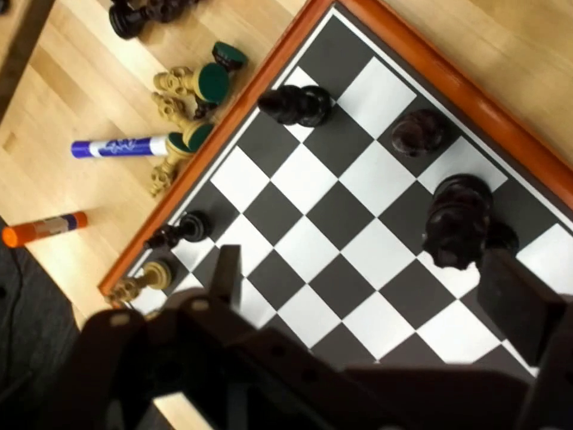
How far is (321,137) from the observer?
0.325m

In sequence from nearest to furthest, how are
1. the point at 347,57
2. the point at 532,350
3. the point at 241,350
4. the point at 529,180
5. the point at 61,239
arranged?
1. the point at 241,350
2. the point at 532,350
3. the point at 529,180
4. the point at 347,57
5. the point at 61,239

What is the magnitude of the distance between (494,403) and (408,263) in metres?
0.236

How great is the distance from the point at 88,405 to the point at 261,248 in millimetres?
284

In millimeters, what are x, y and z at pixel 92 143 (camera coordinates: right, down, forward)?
(-188, -69, 421)

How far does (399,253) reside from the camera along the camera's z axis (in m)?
0.318

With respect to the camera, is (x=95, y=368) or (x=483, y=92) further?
(x=483, y=92)

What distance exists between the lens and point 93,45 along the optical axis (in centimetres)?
41.8

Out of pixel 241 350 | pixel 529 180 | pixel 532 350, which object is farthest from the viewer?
pixel 529 180

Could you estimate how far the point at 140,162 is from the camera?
0.420m

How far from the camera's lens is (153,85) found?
39.9cm

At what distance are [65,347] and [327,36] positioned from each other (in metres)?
2.094

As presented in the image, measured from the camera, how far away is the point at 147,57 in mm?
396

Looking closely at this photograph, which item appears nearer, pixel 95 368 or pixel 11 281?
pixel 95 368

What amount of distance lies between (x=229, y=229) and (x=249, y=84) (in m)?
0.120

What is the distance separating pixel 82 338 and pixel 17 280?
2313mm

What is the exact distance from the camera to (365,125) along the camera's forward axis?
31.0 cm

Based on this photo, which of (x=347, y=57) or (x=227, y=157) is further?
(x=227, y=157)

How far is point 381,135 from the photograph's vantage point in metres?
0.307

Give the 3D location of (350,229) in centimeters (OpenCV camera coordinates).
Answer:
(4.8, 1.1, 32.9)

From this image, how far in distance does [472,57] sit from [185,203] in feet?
0.823

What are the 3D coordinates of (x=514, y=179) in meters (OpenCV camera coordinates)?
(0.145, -0.023, 0.279)

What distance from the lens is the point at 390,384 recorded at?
88 mm
